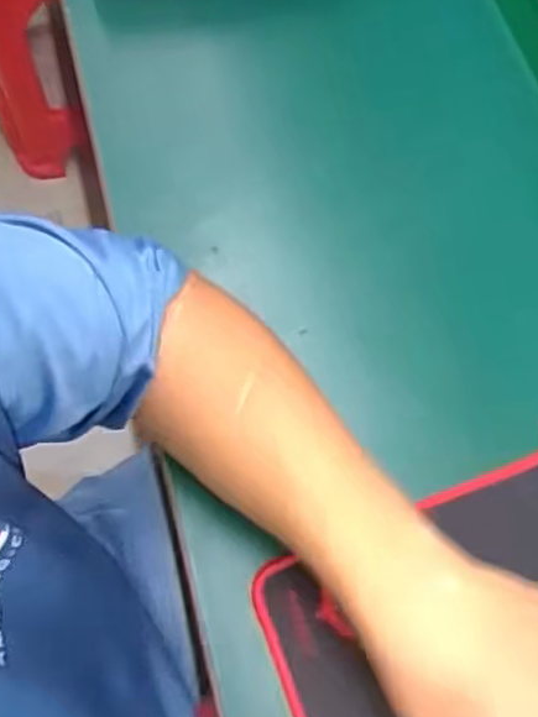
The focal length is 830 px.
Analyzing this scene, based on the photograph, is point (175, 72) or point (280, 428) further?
point (175, 72)

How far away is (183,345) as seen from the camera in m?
0.439

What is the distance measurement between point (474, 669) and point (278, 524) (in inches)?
4.42

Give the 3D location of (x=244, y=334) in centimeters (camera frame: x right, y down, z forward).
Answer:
(-1.3, -1.4, 45.0)

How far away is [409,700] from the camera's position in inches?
15.18

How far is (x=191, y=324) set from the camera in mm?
444

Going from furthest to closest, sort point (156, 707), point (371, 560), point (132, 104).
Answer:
point (132, 104), point (156, 707), point (371, 560)

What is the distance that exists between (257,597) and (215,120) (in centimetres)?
45.1

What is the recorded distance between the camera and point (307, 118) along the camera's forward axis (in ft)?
2.430

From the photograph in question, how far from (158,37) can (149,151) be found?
11.8 centimetres

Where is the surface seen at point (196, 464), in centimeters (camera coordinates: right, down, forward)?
(-3.9, 5.6, 45.6)

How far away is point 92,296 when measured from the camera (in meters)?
0.414

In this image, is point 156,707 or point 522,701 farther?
point 156,707

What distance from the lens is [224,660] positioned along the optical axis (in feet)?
1.740

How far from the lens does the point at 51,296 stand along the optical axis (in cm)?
39.7

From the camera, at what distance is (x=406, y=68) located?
0.683 meters

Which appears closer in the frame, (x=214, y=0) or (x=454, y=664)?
(x=454, y=664)

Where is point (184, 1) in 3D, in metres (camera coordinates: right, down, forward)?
(-0.072, -0.305, 0.682)

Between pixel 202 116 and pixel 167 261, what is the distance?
0.361 metres

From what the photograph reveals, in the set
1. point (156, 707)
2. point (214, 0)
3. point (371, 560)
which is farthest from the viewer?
point (214, 0)

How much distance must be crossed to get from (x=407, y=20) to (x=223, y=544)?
440 millimetres

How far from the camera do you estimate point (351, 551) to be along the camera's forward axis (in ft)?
1.342

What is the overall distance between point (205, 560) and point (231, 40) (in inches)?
17.17
